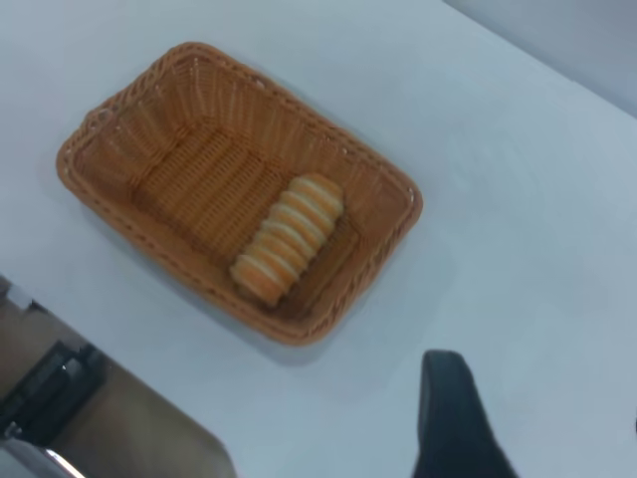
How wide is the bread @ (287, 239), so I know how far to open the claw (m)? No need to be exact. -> Roughly 0.06 meters.
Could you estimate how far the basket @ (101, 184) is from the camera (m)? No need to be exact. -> Around 0.58 meters.
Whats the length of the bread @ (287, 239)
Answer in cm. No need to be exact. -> Roughly 14 centimeters.
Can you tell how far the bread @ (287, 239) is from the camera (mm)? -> Maybe 565 millimeters.
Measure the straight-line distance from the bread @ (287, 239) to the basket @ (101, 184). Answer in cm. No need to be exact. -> Straight line: 18 centimeters.
